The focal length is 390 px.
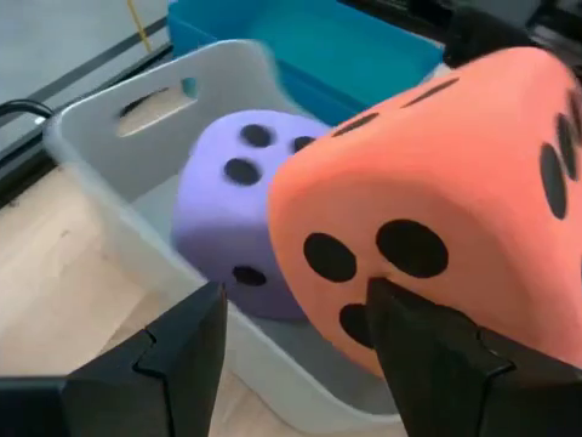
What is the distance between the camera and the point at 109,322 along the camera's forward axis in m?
0.196

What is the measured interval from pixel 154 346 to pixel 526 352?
0.201ft

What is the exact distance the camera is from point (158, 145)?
23.3 centimetres

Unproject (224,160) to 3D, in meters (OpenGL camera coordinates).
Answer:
(-0.029, 0.025, -0.170)

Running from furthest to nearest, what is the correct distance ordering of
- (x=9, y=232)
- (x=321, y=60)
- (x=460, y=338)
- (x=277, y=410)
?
(x=321, y=60)
(x=9, y=232)
(x=277, y=410)
(x=460, y=338)

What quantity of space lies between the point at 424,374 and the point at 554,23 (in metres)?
0.145

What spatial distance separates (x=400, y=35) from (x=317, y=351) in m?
0.275

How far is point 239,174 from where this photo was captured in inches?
6.66

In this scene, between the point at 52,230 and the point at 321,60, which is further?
the point at 321,60

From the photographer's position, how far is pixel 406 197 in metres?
0.082

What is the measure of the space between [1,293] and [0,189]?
0.070 meters

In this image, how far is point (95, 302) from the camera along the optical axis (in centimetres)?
20.1

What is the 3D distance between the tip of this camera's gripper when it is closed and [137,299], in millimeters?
130

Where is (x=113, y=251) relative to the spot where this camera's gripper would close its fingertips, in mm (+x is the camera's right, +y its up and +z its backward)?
(-102, 1, -106)

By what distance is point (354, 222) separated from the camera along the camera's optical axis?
3.65 inches

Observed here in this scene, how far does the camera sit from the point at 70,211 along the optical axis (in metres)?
0.238

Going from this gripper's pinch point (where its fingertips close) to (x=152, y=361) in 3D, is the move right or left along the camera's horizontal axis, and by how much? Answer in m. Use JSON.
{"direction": "left", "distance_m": 0.023}

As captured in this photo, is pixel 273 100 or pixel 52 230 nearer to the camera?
pixel 52 230

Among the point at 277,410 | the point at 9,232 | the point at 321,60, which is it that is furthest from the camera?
the point at 321,60

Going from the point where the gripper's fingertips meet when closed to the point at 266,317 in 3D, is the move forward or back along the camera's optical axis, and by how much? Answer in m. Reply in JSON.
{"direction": "forward", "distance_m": 0.100}

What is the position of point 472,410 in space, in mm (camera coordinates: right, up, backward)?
(29, -30, -64)

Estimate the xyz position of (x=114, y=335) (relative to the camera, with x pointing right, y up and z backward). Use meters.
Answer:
(-0.091, -0.060, -0.193)

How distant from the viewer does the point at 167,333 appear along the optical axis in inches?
2.74

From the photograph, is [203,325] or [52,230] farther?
[52,230]

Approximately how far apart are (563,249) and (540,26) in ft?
0.365

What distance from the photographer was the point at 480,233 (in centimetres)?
7.9

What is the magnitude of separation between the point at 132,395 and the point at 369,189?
0.060 metres
